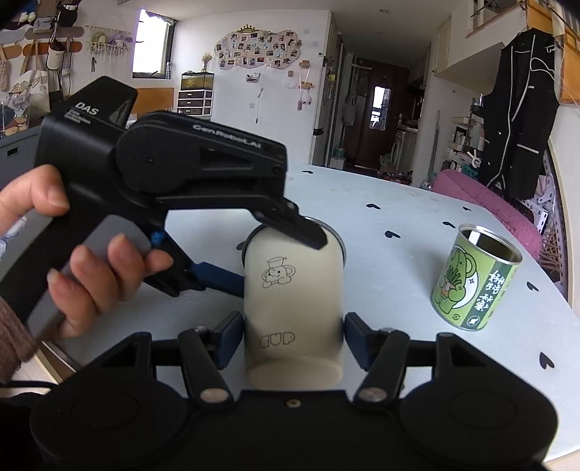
Please tell me the depth of the point at [262, 59] as seen from the camera.
A. 2.2 metres
B. 4.5 metres
Answer:
A.
In terms of distance to the camera, which is greater: the point at [272, 267] or the point at [470, 91]?
A. the point at [272, 267]
B. the point at [470, 91]
Answer:
B.
How far is the point at [431, 112] from me, looking through this camera?
A. 1.0 metres
B. 2.0 metres
C. 4.0 metres
Answer:
B.
what depth is the point at [412, 55] at
A. 2.6 metres
B. 1.8 metres
Answer:
A.
Where along the depth axis is the point at [162, 75], counting from the camera?
A. 1.4 metres
B. 2.3 metres
C. 3.7 metres
D. 6.0 metres
Answer:
B.
What is the direct line distance between the point at [431, 112] and the point at [458, 397]?
A. 4.9 metres
B. 8.8 metres
C. 1.5 metres
D. 2.7 metres
Answer:
D.
Would you say the point at [458, 397] sits under 0.032 metres away from the camera?
A. No
B. Yes
Answer:
A.
